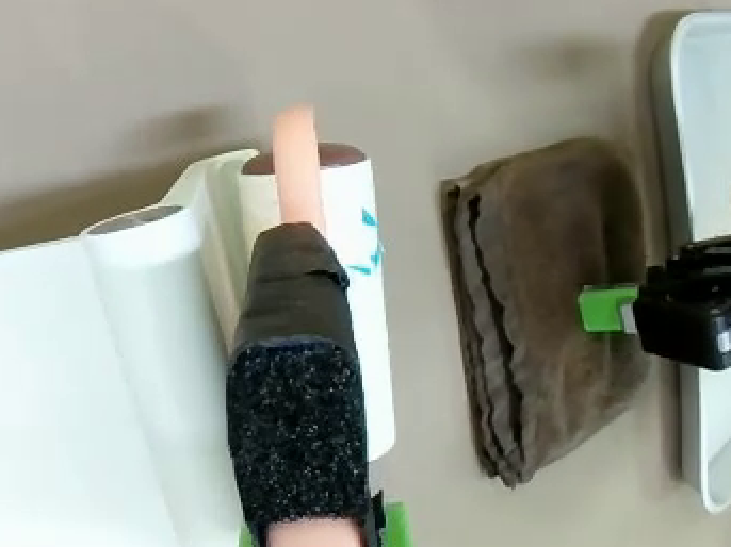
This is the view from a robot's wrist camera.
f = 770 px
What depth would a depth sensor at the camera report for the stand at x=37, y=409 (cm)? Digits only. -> 19.3
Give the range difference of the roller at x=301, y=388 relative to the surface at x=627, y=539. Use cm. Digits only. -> -39.1
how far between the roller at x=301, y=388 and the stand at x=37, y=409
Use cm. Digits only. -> 12.7
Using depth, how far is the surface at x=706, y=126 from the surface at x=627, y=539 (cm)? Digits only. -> 29.6
